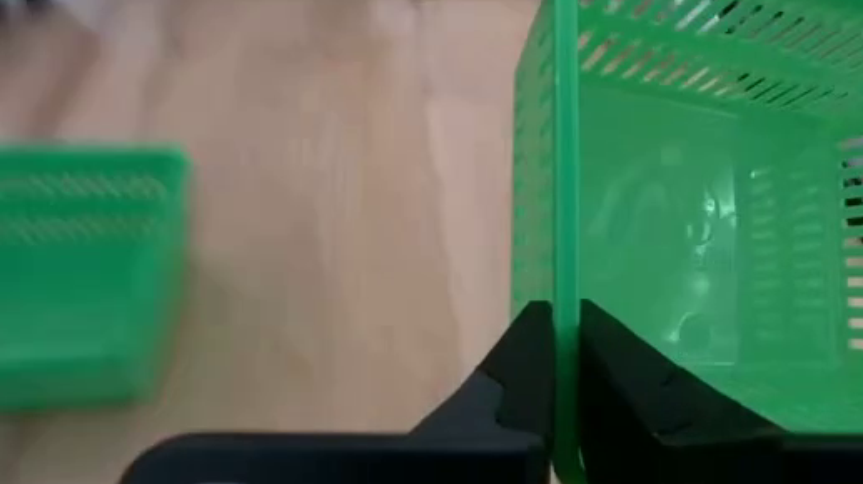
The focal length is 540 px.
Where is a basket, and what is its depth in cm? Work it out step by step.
Pixel: (75, 209)
Edge pixels: (76, 149), (76, 404)
Span in pixels = 404 − 149 = 255 px
True span ≈ 11.5 cm
Distance = focal length × true span / span in pixels = 540 × 11.5 / 255 = 24.4 cm
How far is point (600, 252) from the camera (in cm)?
17.6
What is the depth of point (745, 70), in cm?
18.9
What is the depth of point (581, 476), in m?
0.090
